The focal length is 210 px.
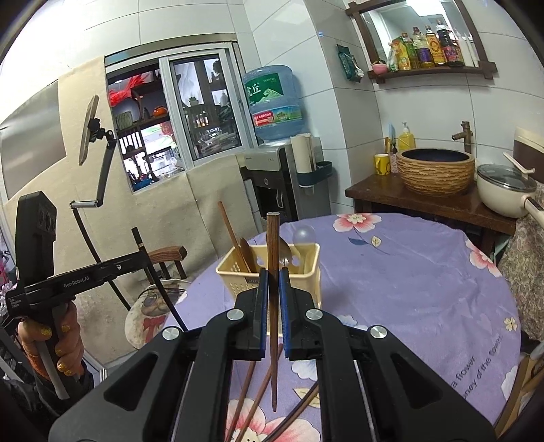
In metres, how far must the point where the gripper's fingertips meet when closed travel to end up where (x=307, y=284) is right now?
0.132

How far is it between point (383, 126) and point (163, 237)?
1.398 m

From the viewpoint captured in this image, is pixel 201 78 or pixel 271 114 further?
pixel 201 78

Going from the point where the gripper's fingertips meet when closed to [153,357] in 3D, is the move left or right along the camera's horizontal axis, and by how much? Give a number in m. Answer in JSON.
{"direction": "left", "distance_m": 0.039}

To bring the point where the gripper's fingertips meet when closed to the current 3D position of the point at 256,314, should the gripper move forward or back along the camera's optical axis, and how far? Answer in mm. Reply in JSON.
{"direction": "back", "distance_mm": 52}

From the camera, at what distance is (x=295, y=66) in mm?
879

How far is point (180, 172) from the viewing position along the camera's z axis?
3.332ft

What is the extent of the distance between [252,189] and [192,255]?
0.513m

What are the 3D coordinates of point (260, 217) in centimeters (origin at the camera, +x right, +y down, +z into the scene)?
(-6.6, -1.3, 129.1)

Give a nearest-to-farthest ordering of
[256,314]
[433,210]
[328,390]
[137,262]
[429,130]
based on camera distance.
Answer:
[328,390]
[256,314]
[137,262]
[433,210]
[429,130]

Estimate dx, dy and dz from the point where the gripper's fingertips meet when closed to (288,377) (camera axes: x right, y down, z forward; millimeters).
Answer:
(25, 202, 121)

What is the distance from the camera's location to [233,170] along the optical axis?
114.5 cm

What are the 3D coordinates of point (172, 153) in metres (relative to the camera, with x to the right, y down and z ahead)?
(-0.576, -0.381, 1.079)

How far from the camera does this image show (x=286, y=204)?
1.020 meters

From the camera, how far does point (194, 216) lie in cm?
107.4

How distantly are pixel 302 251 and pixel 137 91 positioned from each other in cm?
126.4

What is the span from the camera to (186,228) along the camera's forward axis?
106.3 centimetres

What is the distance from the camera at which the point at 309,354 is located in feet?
0.204

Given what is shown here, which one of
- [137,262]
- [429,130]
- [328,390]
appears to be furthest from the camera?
[429,130]

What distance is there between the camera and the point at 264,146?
104.2cm

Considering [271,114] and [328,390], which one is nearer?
[328,390]

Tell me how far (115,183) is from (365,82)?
142.1cm

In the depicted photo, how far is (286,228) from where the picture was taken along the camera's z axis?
26.48 inches

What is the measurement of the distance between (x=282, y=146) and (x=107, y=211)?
913mm

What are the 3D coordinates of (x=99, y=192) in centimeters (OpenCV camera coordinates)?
(-50.6, -7.8, 45.6)

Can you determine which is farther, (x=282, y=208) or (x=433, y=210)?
(x=282, y=208)

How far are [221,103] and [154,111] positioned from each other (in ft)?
1.368
